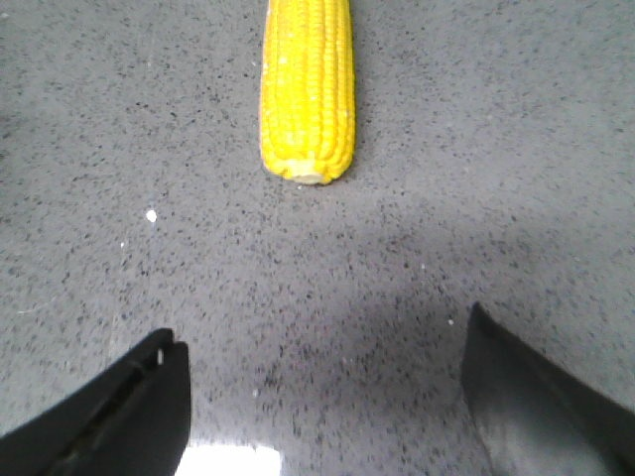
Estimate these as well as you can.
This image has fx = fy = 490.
offset from gripper axis to the small bright yellow cob - left 7 mm; up 49 mm
remaining stroke from the jaw tips to the small bright yellow cob - 162 mm
